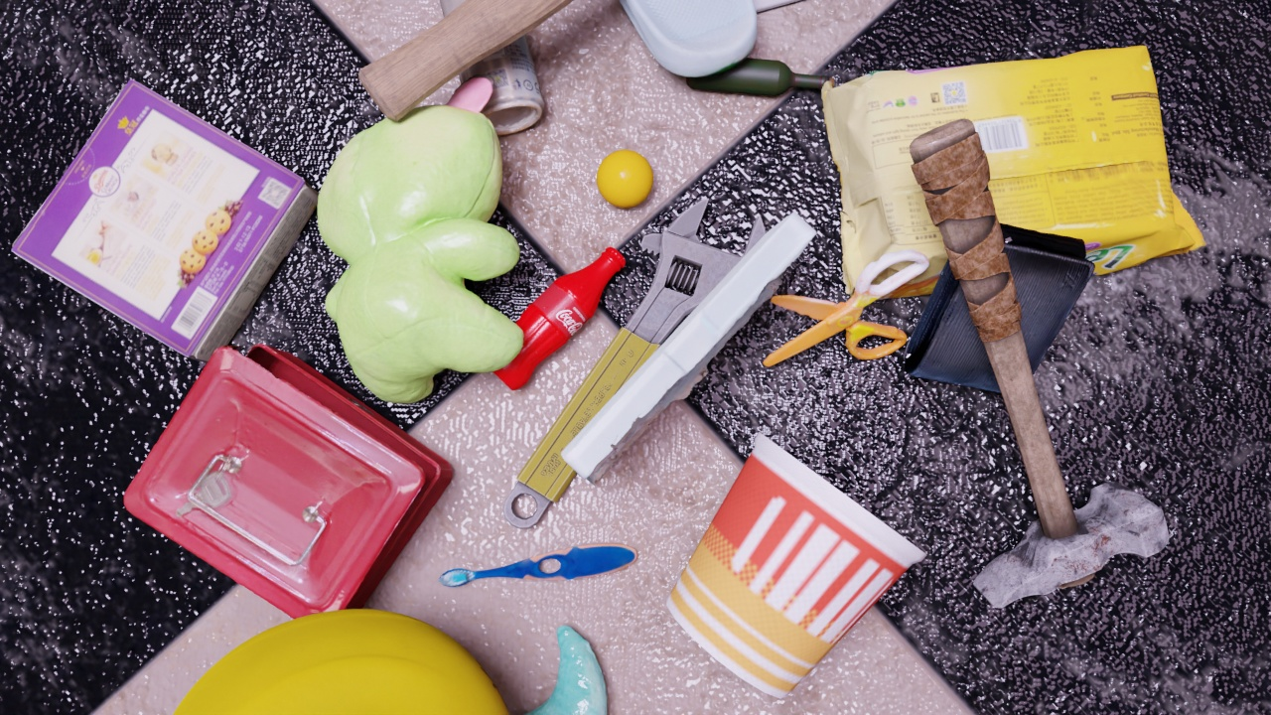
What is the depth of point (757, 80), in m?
0.644
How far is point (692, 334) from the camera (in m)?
0.552
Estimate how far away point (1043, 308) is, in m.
0.586
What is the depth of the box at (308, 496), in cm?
58.9
